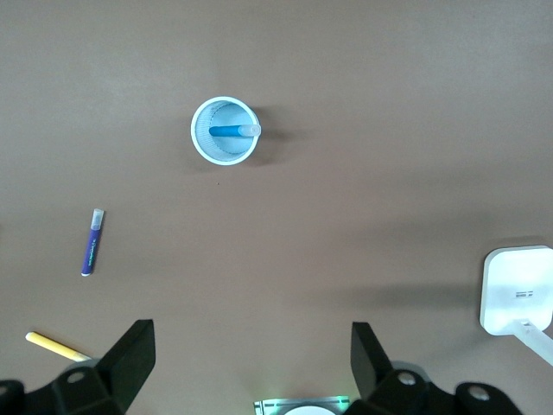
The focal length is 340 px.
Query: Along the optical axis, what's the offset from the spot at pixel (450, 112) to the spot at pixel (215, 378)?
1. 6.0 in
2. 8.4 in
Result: 1
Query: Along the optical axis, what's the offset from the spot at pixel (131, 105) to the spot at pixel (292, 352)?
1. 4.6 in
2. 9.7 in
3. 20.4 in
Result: 1
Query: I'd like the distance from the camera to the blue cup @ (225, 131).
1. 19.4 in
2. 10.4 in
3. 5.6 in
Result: 1
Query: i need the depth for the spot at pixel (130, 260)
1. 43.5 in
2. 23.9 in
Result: 2
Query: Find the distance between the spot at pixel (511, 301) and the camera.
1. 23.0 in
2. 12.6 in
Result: 1
